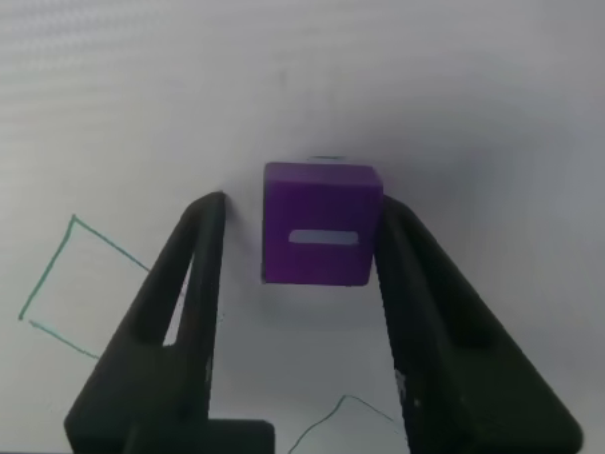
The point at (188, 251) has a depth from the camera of 4.8 inches.
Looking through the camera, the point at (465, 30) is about 4.3 inches away.
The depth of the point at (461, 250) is 5.3 inches.
